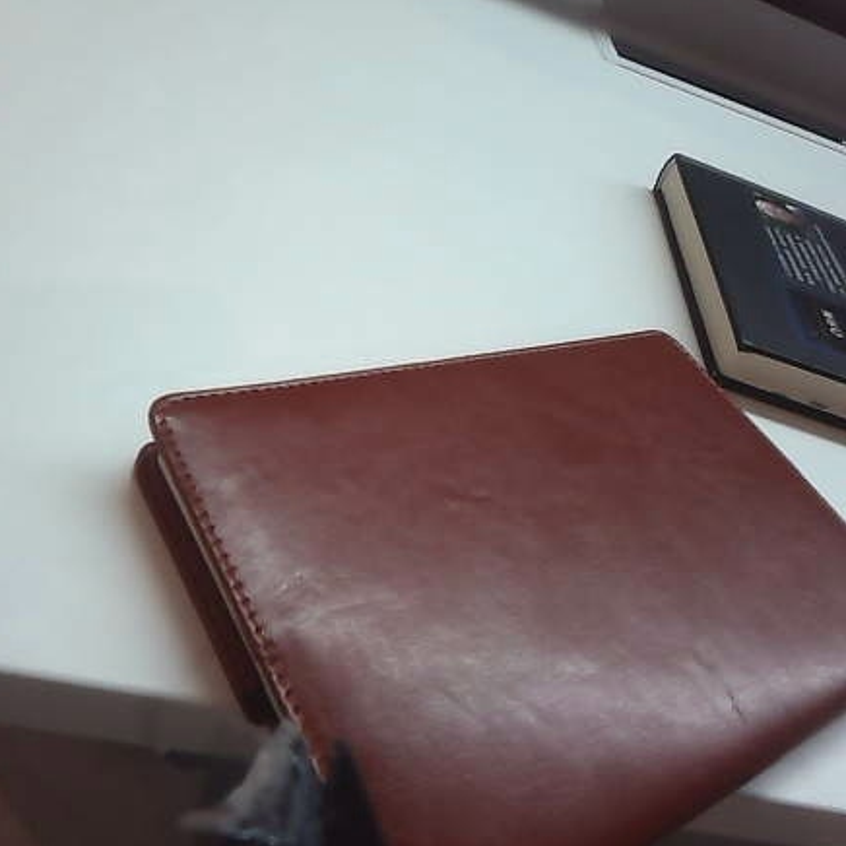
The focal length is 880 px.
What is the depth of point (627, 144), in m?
0.545
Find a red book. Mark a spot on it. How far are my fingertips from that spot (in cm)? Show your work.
Where the fingertips would meet: pixel (313, 772), depth ≈ 9.5 cm
Red book: pixel (538, 592), depth ≈ 23.4 cm
Ahead = object depth - fingertip depth = 23.4 - 9.5 = 13.9 cm
Right of the fingertips ≈ 4.6 cm
Down from the fingertips ≈ 0.8 cm
Distance = √(ahead² + right² + down²) = √(13.9² + 4.6² + 0.8²) = 14.7 cm
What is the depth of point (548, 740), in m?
0.205
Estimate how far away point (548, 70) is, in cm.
58.4
